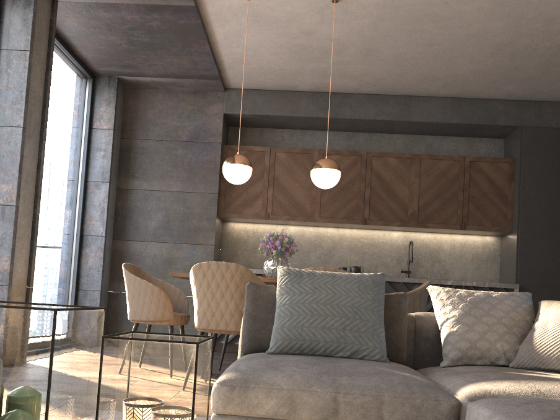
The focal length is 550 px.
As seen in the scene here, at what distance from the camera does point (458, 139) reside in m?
6.88

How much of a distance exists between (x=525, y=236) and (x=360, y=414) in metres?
5.03

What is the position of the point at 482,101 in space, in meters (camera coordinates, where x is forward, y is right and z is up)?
(6.44, 2.31, 1.22)

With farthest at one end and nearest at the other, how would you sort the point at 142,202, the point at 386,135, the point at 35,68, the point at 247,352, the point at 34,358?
the point at 386,135 > the point at 142,202 > the point at 35,68 > the point at 247,352 > the point at 34,358

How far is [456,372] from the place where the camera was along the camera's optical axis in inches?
85.9

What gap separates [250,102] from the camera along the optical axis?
6530mm

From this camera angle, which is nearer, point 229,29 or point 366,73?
point 229,29

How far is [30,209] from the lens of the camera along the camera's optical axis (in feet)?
14.4

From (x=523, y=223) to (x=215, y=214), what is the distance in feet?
11.4

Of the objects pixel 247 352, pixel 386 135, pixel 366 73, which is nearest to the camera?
pixel 247 352

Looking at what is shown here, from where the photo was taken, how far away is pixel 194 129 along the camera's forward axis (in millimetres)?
6499

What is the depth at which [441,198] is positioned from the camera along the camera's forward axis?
641cm

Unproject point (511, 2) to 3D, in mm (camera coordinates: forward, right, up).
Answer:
(4520, 1819, 1614)

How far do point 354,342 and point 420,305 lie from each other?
1783 mm

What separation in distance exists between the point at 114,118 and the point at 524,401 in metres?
5.52

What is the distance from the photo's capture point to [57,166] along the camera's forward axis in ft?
17.9

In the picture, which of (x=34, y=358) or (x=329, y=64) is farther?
(x=329, y=64)

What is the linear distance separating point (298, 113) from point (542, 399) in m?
5.20

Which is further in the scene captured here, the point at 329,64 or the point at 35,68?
the point at 329,64

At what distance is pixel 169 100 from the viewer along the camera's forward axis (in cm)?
656

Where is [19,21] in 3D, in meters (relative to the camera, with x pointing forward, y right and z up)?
(4.34, -2.00, 1.44)

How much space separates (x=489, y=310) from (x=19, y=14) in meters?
4.00

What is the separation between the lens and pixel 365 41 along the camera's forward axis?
208 inches
